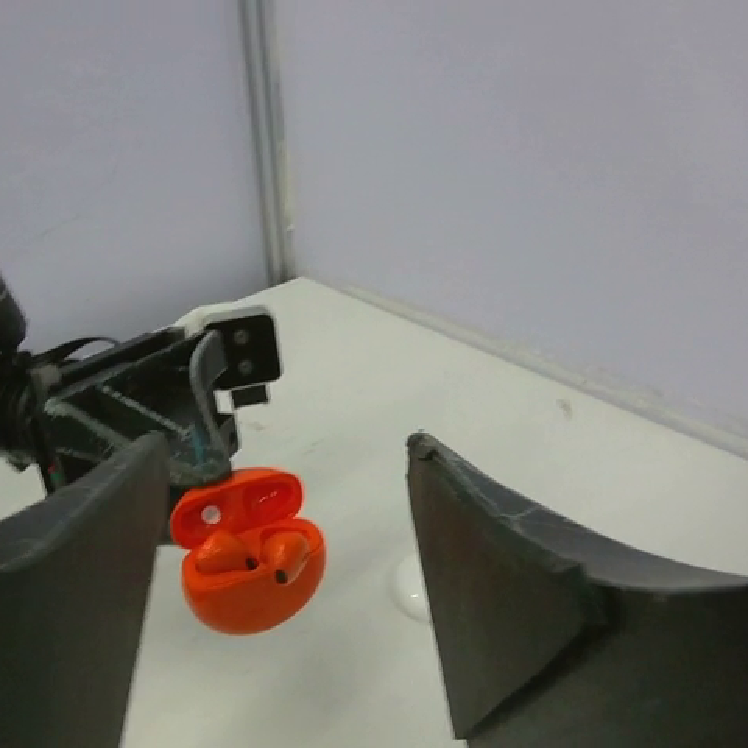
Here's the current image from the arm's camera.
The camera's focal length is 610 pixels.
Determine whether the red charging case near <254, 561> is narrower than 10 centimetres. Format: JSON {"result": true}
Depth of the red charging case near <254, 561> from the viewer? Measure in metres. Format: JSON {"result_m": 0.193}
